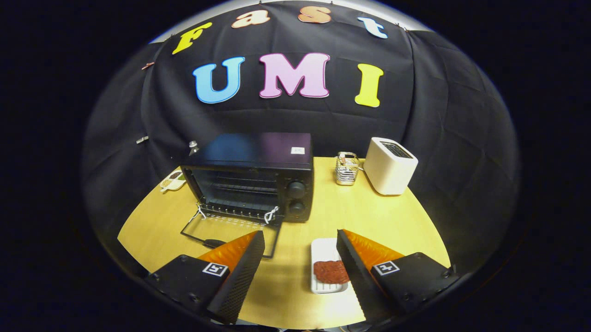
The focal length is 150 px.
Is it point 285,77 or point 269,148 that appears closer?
point 269,148

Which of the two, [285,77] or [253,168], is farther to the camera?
[285,77]

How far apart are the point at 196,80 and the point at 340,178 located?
0.98m

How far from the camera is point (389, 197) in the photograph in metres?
0.47

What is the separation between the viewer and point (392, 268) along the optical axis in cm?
5.8

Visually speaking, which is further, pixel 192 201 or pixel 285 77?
pixel 285 77

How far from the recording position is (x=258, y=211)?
1.187 feet

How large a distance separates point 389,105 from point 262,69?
2.492ft

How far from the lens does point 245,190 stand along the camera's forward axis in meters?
0.45

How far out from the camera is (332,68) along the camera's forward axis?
59.9 cm

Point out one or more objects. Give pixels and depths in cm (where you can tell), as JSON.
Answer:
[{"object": "white ridged tray", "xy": [322, 251], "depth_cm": 26.6}, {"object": "small white sticker", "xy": [298, 150], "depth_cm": 35.8}, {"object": "black toaster oven", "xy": [252, 177], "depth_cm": 45.9}, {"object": "small wire basket", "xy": [347, 169]}, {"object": "small dish", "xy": [172, 180], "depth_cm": 51.8}, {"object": "white pop-up toaster", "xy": [391, 166], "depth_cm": 40.8}]

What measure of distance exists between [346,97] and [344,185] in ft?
1.80

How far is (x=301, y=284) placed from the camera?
0.23 metres

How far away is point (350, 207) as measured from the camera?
0.44 meters

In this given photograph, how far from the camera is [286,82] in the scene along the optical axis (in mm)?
642

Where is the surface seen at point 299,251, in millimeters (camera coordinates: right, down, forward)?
(0, 215, 312)

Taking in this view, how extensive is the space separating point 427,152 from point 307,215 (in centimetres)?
94.4

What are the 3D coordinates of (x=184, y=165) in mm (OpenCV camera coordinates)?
(-289, -20, 299)
